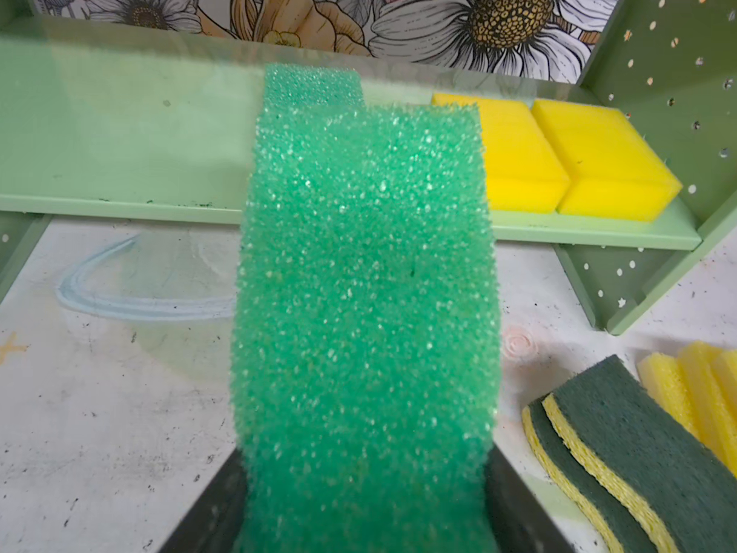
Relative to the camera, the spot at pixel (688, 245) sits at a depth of 11 inches.
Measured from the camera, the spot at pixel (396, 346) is 3 inches away.
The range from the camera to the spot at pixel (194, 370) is 12 inches.
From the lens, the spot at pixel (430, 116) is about 4 inches away.
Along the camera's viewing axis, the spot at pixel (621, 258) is 14 inches out.
